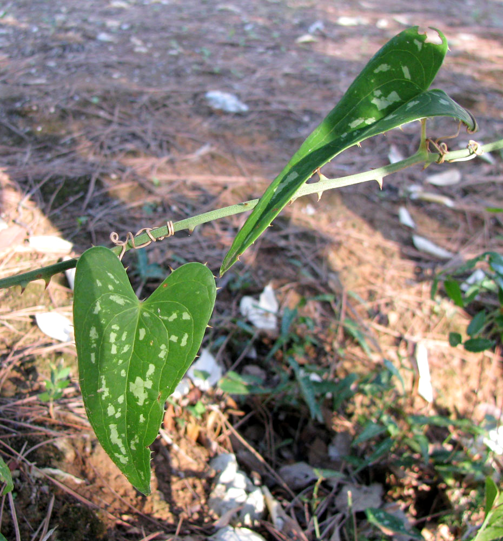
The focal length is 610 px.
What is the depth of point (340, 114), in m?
0.20
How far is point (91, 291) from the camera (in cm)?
17.7
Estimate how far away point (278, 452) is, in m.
0.30
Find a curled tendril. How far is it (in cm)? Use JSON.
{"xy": [132, 237], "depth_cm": 18.7}
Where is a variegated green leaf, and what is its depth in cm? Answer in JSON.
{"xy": [361, 121], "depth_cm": 20.0}
